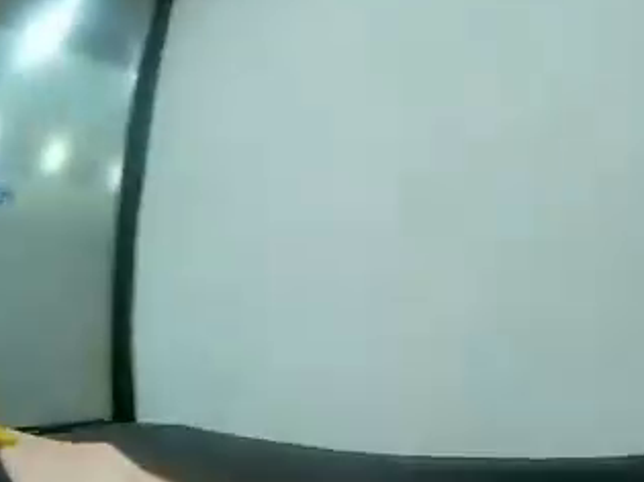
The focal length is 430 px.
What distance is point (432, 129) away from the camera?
651 mm

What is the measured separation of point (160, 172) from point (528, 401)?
980 mm

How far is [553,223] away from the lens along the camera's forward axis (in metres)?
0.523

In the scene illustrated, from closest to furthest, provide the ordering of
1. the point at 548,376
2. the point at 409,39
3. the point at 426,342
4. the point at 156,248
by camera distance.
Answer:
the point at 548,376 < the point at 426,342 < the point at 409,39 < the point at 156,248

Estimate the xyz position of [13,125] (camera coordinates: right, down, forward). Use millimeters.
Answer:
(-741, -328, 836)

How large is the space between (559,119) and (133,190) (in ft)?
3.316

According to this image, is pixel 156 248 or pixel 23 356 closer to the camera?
pixel 23 356

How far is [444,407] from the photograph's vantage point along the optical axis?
563mm

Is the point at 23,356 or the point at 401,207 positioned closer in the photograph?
the point at 401,207

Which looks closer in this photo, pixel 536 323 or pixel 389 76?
pixel 536 323

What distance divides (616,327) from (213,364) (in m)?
0.730

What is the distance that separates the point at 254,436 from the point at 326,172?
502 millimetres

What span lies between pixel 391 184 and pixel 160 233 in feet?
2.005

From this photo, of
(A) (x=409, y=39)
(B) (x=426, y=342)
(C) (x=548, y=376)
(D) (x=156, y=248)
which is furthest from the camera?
(D) (x=156, y=248)

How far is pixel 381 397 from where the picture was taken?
62.1 centimetres

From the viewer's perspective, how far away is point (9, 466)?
1.075ft

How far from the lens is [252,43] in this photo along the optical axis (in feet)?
3.110

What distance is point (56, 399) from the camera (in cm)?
85.0

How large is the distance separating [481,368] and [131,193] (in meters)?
0.973

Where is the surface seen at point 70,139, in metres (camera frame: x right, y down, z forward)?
(-0.646, -0.297, 0.976)

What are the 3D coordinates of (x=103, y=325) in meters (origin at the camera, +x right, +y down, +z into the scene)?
(-0.568, 0.196, 1.003)

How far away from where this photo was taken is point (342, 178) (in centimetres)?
73.3

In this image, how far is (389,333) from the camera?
0.633 metres
